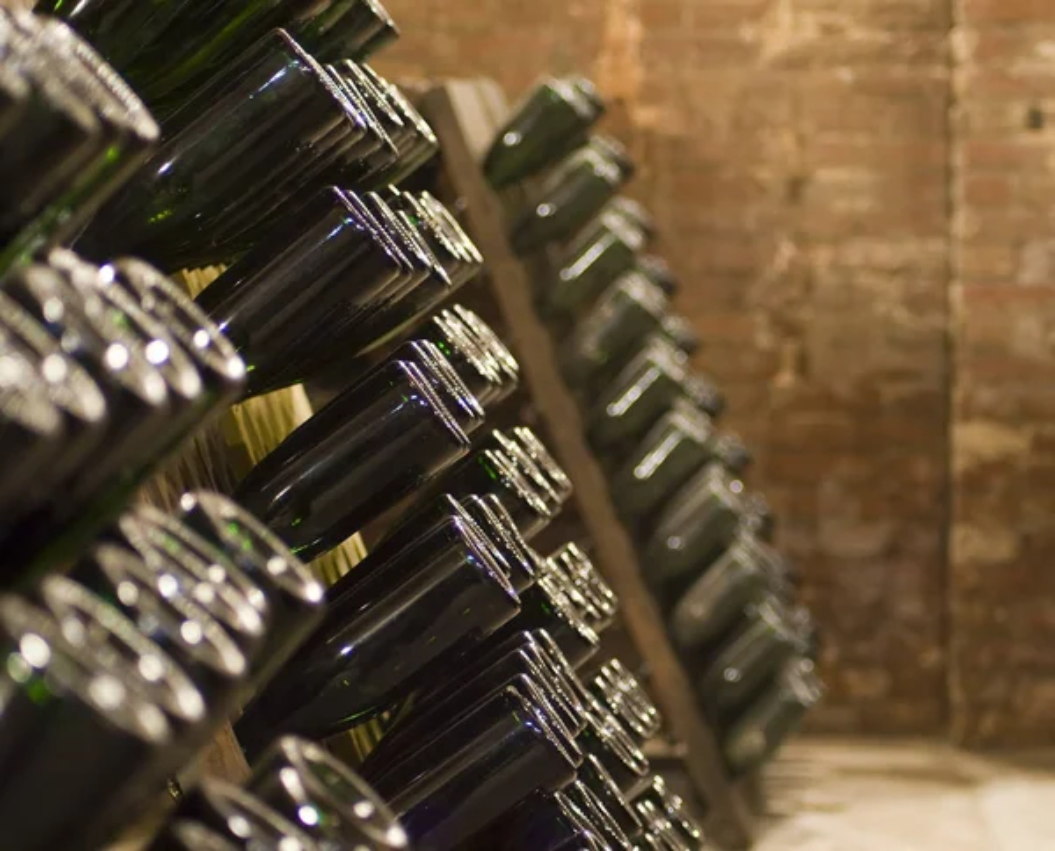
What gripper opening do I need for the green glass bottle @ x=693, y=531? Measure in metres. Just the number.
Answer:
0.08
Please work out how wide the dark glass bottle @ x=384, y=637 is. Measure in metres. Just the number.
Answer:
0.08
Which is closest to the camera between the wooden rack @ x=568, y=443 and the dark glass bottle @ x=384, y=637?
Answer:
dark glass bottle
